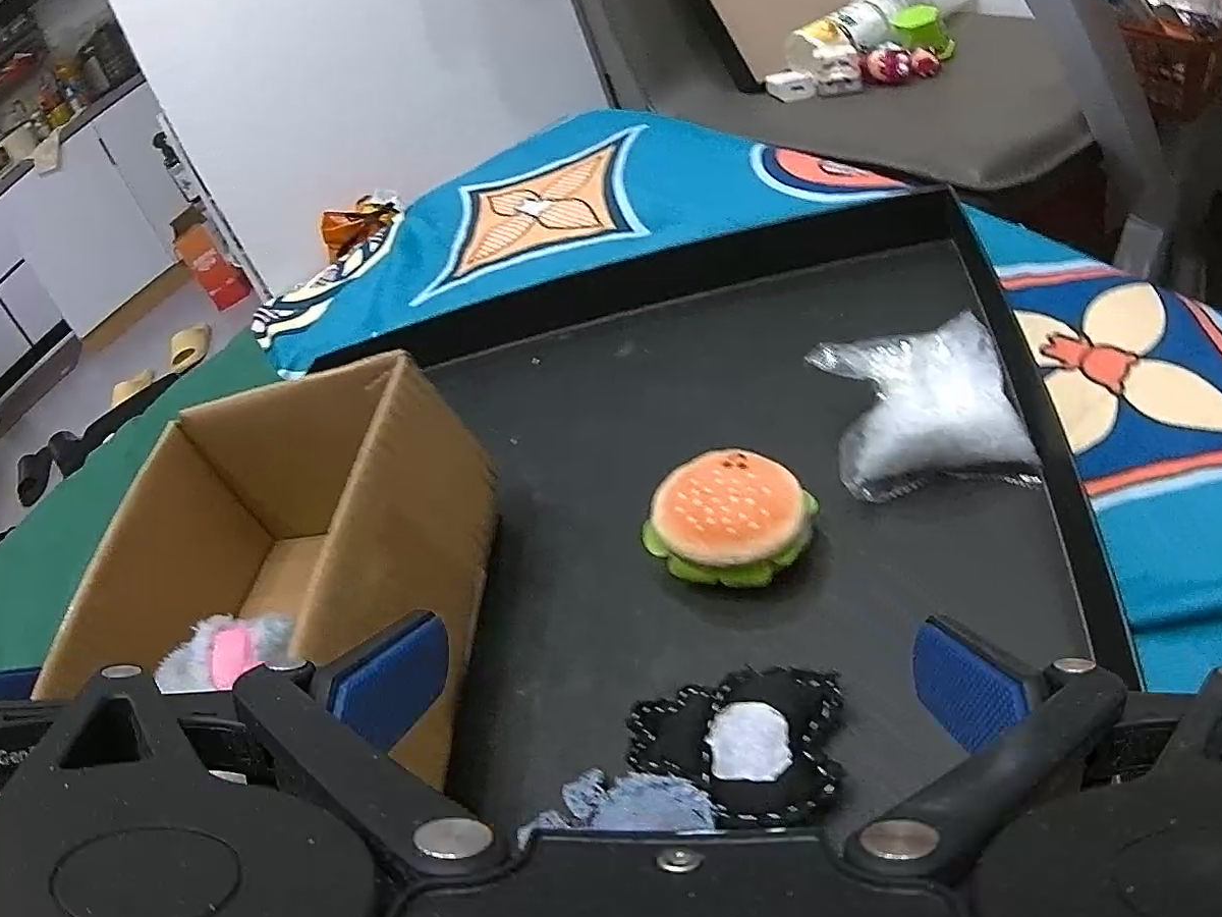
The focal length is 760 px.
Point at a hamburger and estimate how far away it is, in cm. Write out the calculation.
Location: (733, 517)
Opposite edges: (654, 495), (806, 545)
Size in pixels = √((806 − 654)² + (545 − 495)²) = 160 px
Physical size ≈ 5.8 cm
Depth = focal length × physical size ÷ size in pixels = 760 × 5.8 ÷ 160 = 27.6 cm
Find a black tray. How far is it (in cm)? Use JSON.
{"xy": [631, 369], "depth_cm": 37.6}
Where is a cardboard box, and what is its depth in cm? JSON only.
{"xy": [365, 451], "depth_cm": 24.0}
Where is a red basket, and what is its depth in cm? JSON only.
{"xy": [1179, 70], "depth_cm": 41.1}
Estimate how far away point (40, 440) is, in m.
1.785
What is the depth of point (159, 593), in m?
0.277
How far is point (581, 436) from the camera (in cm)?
35.5
